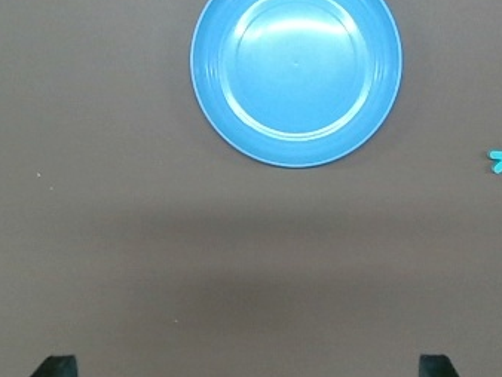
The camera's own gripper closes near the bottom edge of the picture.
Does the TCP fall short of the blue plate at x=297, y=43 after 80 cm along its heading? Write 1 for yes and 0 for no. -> 0
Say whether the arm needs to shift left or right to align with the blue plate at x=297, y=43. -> right
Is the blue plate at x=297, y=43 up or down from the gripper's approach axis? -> up
